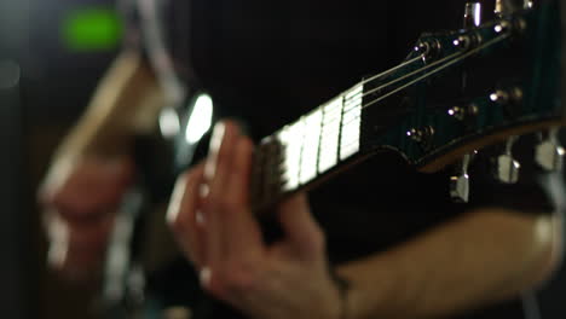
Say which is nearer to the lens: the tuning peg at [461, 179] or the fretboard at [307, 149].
the tuning peg
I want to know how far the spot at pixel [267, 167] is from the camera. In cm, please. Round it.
105 centimetres
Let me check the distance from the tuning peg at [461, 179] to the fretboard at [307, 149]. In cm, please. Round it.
18 centimetres
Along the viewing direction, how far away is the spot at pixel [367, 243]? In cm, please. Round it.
112 centimetres
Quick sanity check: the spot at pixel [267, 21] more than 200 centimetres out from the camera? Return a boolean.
false
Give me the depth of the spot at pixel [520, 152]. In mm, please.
862 millimetres
